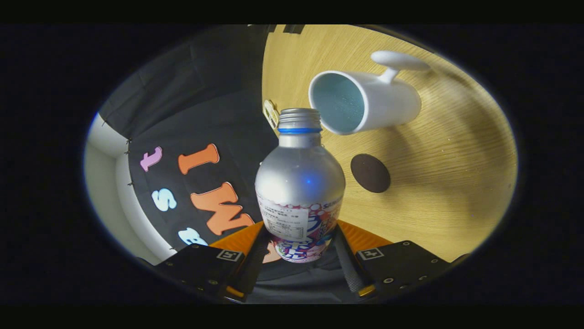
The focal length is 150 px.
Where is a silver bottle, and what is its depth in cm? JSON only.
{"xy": [301, 176], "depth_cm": 8.4}
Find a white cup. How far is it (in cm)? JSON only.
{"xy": [372, 104], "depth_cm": 7.8}
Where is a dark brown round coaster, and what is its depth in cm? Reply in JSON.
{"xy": [370, 172], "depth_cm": 21.1}
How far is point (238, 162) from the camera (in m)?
0.660
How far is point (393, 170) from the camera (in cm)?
16.7
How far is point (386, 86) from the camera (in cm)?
7.5
